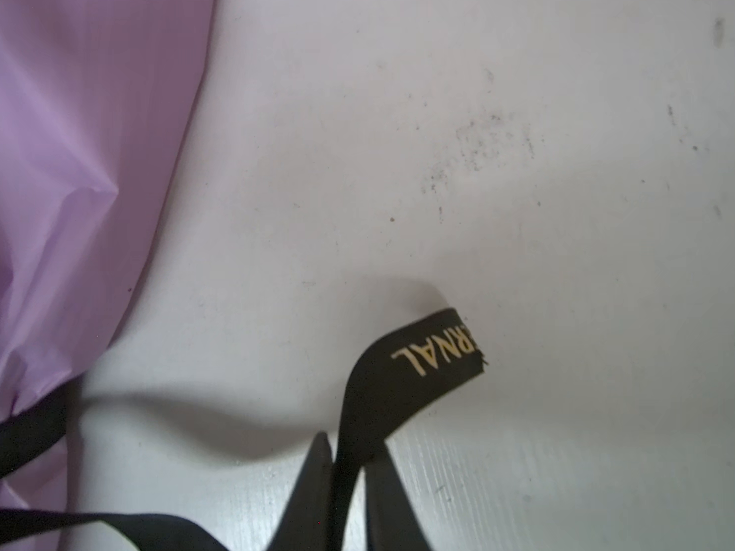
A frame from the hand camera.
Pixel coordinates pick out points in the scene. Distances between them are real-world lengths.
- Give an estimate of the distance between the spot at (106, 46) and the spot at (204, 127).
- 0.058 m.
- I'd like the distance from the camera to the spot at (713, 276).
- 0.146 m.
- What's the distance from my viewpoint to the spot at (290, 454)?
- 0.156 m.
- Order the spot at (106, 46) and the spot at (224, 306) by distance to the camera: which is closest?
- The spot at (106, 46).
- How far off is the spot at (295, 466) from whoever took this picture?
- 0.155 m.
